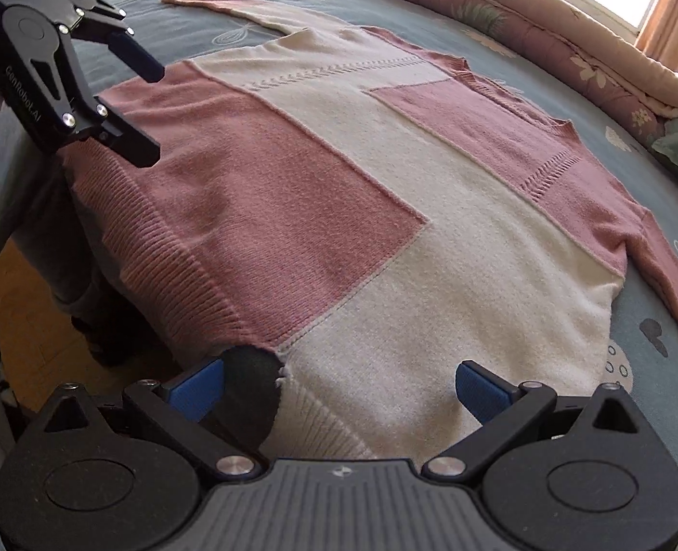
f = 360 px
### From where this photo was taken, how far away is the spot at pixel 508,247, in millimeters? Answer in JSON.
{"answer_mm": 220}

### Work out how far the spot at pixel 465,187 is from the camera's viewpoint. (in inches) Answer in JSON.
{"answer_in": 9.8}

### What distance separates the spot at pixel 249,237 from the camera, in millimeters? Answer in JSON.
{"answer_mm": 179}

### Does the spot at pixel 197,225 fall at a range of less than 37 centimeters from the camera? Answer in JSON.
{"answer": true}

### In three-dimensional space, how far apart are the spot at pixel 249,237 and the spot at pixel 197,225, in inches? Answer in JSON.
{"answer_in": 1.2}

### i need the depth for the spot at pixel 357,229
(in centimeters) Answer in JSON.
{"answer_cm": 20.0}

